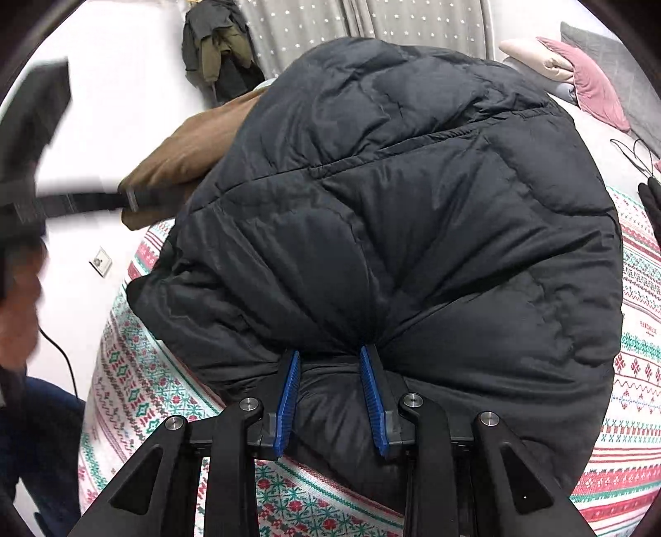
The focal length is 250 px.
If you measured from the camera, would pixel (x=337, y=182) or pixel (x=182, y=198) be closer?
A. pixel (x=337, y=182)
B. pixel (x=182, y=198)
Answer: A
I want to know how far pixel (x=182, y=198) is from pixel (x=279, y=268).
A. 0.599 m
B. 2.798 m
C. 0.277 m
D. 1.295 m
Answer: C
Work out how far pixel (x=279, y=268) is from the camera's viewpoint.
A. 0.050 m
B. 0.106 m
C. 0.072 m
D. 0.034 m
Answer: B
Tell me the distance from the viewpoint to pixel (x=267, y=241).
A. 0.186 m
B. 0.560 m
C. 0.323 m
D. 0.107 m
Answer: D
